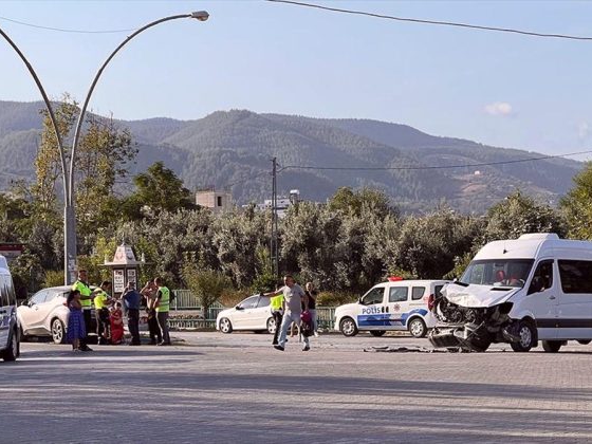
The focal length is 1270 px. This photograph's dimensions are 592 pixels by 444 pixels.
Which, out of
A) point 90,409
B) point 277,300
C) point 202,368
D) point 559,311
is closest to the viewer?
point 90,409

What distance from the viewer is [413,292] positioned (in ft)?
131

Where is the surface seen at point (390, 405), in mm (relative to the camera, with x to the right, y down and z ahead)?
(1137, 2205, 15260)

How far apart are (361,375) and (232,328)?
24.8m

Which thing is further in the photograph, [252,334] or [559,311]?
[252,334]

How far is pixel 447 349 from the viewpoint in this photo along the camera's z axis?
30.0 meters

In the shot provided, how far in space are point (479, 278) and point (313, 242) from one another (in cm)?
4123

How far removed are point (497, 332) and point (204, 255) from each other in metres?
45.0

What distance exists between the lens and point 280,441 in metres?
11.7

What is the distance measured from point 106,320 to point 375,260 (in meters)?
35.4

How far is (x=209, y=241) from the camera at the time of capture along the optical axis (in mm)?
73274

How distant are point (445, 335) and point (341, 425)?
16.4 metres

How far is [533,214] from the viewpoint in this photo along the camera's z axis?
6692 cm

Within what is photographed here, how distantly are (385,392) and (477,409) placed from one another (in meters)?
2.52

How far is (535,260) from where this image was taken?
29.0m

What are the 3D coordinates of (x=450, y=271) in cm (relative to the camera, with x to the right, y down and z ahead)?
(773, 245, 6335)

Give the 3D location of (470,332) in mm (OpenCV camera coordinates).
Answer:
(3941, 2489, 28612)

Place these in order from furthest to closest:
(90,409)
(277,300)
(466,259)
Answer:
1. (466,259)
2. (277,300)
3. (90,409)

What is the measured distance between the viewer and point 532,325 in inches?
1136

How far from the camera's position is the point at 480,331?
2855 cm

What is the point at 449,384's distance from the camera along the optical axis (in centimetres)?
1877

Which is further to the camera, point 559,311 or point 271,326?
point 271,326

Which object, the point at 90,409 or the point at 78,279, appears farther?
the point at 78,279
